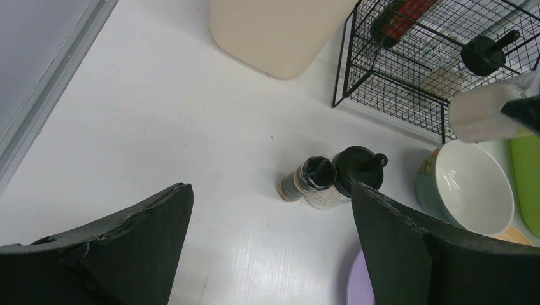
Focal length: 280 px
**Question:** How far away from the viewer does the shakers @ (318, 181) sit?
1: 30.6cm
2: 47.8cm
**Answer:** 1

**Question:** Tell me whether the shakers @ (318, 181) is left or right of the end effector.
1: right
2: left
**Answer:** 1

